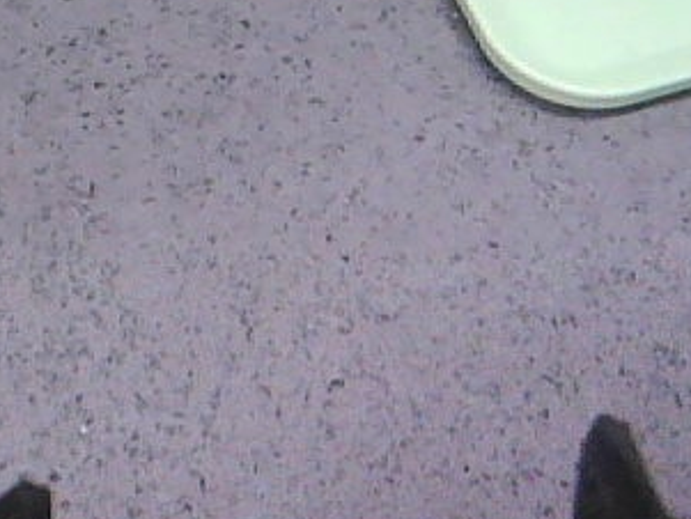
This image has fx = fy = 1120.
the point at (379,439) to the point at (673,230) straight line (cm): 10.6
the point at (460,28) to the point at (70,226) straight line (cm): 13.3
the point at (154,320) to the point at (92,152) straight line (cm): 5.5
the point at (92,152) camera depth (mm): 313
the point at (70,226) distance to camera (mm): 301
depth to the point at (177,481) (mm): 268
